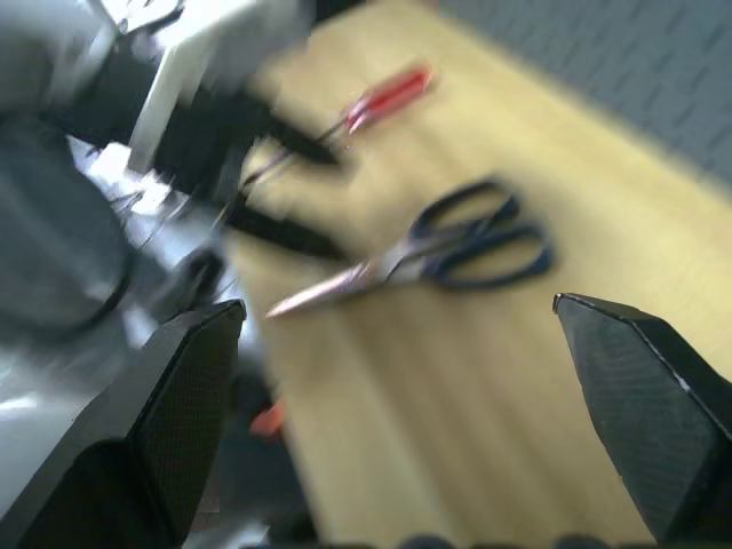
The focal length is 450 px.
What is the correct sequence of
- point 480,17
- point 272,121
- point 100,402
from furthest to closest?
point 480,17
point 272,121
point 100,402

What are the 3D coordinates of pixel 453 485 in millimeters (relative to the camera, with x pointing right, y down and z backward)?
(48, 108, -228)

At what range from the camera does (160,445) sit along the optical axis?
6.6cm

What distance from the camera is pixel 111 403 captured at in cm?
6.6

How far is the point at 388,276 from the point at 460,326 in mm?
59

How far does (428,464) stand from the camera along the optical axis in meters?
0.24

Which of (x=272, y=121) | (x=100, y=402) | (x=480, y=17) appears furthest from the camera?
(x=480, y=17)

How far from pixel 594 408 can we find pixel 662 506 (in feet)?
0.07

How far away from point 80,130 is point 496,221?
0.25 meters

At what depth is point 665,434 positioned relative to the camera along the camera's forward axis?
0.07 meters

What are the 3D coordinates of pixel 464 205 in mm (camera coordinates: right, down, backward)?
(76, -49, -328)

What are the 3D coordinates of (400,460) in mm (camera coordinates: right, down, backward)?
(22, 101, -241)

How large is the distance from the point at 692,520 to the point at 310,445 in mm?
220

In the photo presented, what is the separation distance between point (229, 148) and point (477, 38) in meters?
0.34

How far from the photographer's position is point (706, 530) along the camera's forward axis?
62 millimetres

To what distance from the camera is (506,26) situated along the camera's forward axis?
39.7 centimetres

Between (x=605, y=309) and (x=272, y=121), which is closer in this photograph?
(x=605, y=309)

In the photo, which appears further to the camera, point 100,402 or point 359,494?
point 359,494

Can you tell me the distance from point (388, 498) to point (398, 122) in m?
0.31

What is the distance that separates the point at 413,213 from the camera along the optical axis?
1.106 ft

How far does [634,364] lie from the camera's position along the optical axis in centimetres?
7.6

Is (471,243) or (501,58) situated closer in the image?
(471,243)

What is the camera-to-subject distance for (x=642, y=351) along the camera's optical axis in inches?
2.90
